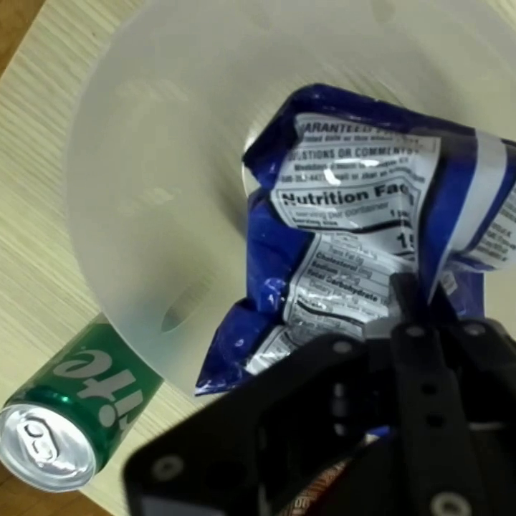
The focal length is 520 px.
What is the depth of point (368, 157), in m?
0.15
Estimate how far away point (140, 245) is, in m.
0.30
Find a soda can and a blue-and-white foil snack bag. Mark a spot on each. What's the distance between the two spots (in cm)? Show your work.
Soda can: pixel (65, 420), depth: about 23.9 cm
Blue-and-white foil snack bag: pixel (428, 217), depth: about 14.7 cm
Offset across the image: about 17.0 cm
Depth offset = 23.9 - 14.7 = 9.2 cm
Straight-line distance = sqrt(offset across the image^2 + depth offset^2) = sqrt(17.0^2 + 9.2^2) = 19.3 cm
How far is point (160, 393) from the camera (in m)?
0.36
